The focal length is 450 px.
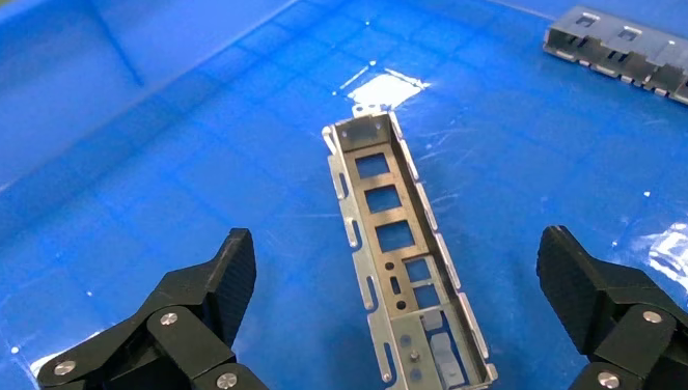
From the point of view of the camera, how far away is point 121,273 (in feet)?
0.666

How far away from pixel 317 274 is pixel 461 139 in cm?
10.0

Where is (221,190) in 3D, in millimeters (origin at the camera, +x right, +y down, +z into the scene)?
(-59, -2, 224)

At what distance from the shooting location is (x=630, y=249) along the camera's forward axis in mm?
179

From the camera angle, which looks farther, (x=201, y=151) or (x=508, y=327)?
(x=201, y=151)

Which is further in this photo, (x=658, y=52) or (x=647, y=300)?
(x=658, y=52)

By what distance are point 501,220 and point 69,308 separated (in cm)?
19.1

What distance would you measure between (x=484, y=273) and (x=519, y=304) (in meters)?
0.018

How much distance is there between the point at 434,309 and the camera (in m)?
0.166

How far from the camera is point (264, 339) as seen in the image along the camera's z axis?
6.95 inches

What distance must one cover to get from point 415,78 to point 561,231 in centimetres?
14.1

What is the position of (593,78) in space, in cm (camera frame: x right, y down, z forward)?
(13.6, -6.4, 24.1)

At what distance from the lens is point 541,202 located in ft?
0.650

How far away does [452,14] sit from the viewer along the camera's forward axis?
0.288m

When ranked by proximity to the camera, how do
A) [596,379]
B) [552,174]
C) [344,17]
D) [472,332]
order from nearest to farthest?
[596,379]
[472,332]
[552,174]
[344,17]

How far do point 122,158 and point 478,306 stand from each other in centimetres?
19.5

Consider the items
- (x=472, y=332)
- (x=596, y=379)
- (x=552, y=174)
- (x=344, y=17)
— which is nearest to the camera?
(x=596, y=379)

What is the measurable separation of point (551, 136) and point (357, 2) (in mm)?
161

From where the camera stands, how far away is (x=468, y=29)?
27.7 cm

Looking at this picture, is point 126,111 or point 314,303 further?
point 126,111

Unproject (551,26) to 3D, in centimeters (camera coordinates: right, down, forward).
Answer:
(11.6, -9.4, 24.9)

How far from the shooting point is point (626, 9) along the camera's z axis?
243mm

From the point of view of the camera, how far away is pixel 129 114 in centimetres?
26.6
